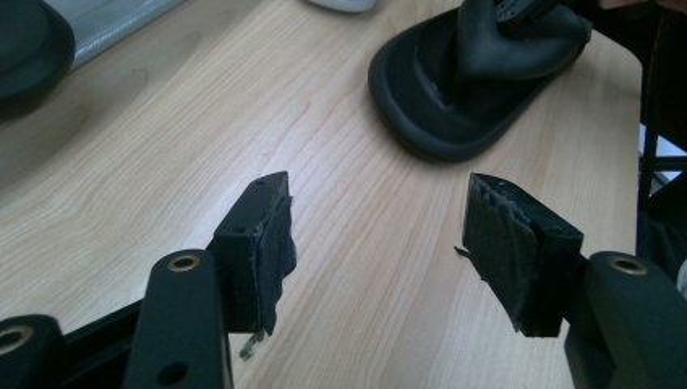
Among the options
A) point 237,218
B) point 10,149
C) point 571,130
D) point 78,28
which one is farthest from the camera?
point 571,130

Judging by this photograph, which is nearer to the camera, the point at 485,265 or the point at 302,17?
the point at 485,265

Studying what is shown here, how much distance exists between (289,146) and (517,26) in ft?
0.581

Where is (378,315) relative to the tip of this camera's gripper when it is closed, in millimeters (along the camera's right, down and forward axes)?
(8, 62, 73)

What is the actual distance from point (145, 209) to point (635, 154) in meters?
0.394

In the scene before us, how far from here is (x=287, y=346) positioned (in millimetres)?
166

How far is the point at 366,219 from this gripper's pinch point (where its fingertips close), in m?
0.099

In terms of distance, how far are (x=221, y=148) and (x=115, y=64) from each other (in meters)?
0.087

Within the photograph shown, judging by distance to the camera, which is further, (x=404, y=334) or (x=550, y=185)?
(x=550, y=185)

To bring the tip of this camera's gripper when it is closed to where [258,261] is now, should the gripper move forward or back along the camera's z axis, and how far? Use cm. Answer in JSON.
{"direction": "back", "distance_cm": 3.6}

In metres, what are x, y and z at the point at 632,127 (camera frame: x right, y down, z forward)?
(0.279, -0.065, 0.337)

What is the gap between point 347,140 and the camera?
0.235 metres

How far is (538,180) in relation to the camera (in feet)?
0.871

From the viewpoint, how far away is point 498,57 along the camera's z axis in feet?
0.791

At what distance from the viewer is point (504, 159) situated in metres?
0.266

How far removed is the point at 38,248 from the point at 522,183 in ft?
0.954

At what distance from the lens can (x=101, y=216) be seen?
17.2 centimetres

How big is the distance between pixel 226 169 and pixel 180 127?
39 mm

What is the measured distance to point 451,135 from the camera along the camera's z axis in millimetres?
239

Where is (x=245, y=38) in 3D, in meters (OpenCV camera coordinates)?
(-0.072, -0.114, 0.255)

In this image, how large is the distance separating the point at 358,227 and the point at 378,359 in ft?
0.232

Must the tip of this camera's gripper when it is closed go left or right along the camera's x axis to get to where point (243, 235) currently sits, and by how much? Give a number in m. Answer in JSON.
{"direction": "left", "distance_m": 0.030}

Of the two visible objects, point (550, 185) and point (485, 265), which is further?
point (550, 185)

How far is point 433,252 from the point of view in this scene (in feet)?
0.694

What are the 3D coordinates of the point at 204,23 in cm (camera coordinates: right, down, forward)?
(-10.0, -12.3, 25.2)

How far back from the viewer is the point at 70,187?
0.175 metres

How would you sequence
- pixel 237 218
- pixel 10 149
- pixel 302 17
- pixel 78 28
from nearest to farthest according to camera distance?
pixel 237 218 < pixel 10 149 < pixel 78 28 < pixel 302 17
